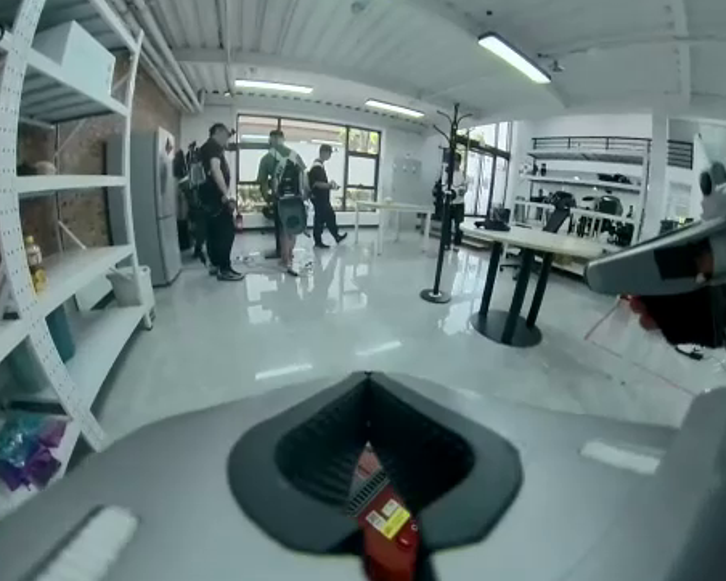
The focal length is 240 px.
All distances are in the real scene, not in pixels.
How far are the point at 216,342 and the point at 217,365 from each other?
0.24 metres

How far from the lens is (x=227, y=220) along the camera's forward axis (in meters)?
2.21

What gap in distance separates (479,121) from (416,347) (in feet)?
16.12

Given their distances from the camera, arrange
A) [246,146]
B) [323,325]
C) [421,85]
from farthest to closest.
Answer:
1. [246,146]
2. [421,85]
3. [323,325]

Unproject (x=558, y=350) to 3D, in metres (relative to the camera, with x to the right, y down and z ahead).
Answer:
(1.342, 0.449, 1.405)

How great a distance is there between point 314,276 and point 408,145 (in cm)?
468.1

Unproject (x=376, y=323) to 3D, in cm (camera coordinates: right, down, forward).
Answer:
(9.9, 24.4, 178.1)

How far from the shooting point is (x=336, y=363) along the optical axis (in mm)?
1346

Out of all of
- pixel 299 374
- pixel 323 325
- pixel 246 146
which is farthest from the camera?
pixel 246 146

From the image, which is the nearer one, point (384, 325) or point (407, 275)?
point (384, 325)

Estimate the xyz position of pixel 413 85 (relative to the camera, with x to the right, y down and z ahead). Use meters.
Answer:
(0.847, -3.449, 3.229)

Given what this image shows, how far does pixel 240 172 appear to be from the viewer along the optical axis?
4.57m

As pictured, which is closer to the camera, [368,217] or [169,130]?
[169,130]

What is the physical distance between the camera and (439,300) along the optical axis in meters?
2.14

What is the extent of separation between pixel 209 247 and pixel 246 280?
1.707 feet

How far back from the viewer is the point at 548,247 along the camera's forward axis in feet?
3.47

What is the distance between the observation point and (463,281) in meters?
2.65

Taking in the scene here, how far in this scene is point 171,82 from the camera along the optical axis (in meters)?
2.15

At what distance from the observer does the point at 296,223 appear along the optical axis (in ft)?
8.69

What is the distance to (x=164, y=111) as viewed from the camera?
8.636ft

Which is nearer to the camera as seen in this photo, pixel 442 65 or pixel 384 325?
pixel 384 325

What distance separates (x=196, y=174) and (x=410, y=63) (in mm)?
3144

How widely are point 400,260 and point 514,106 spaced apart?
3.67 meters
